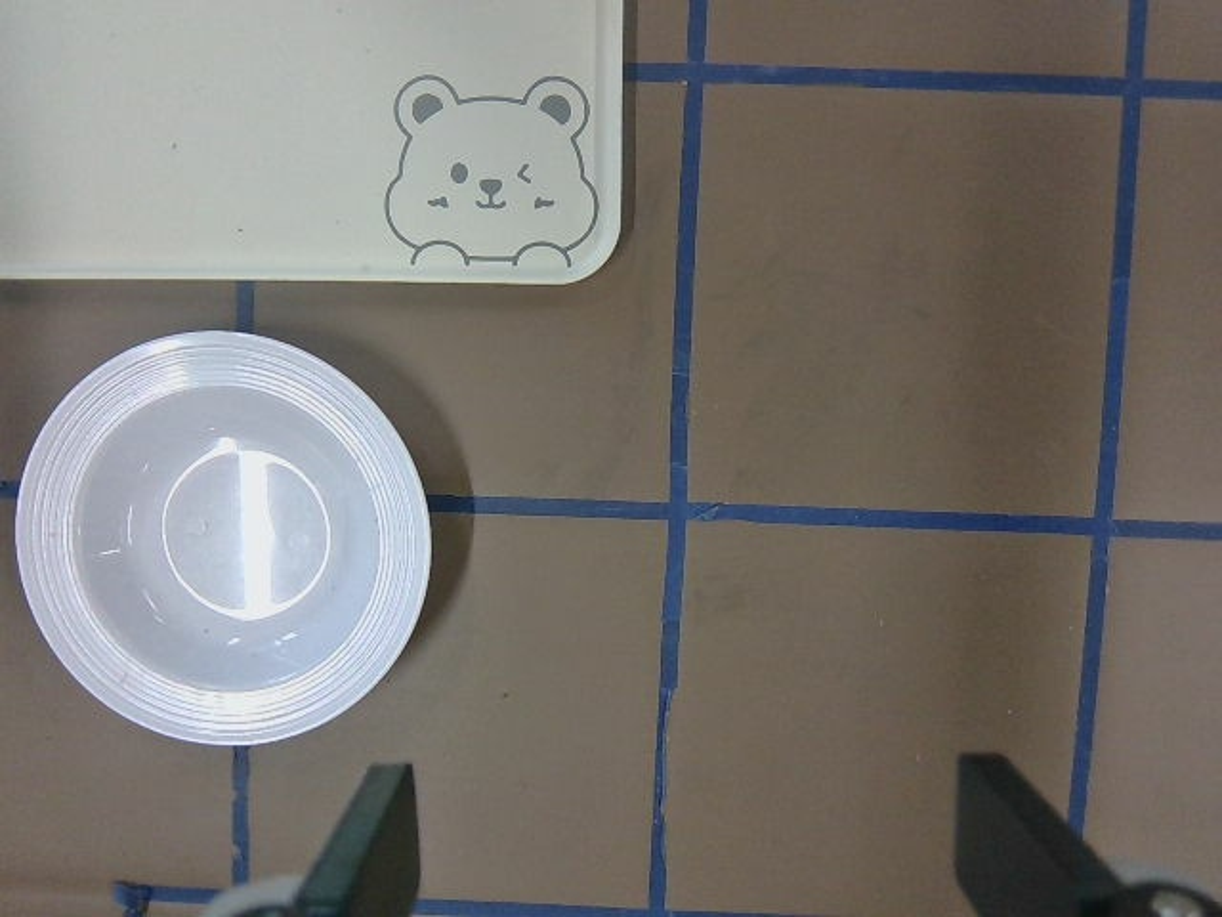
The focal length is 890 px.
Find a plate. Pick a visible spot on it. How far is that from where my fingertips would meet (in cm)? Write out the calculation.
Where the fingertips would meet: at (680, 778), depth ≈ 16.0 cm
Plate: at (220, 533), depth ≈ 49.8 cm
Ahead = object depth − fingertip depth = 49.8 − 16.0 = 33.8 cm
Right of the fingertips ≈ -23.3 cm
Down from the fingertips ≈ -1.5 cm
Straight-line distance = √(ahead² + right² + down²) = √(33.8² + (-23.3)² + (-1.5)²) = 41.1 cm
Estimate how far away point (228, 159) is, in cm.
48.4
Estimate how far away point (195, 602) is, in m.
0.500
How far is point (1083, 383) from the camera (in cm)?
48.8
